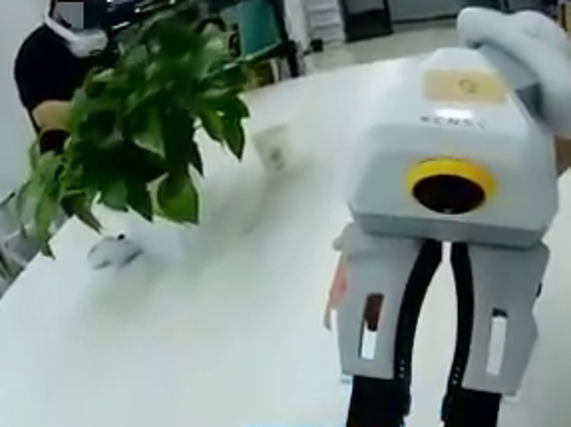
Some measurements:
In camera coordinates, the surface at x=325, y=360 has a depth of 371 millimeters.
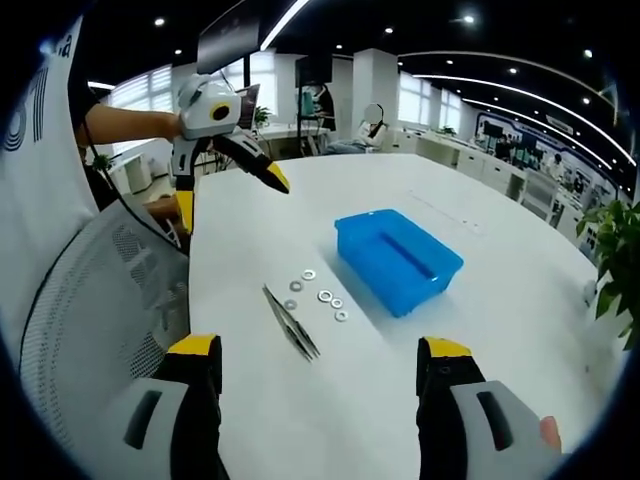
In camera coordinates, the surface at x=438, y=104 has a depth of 4423 millimeters.
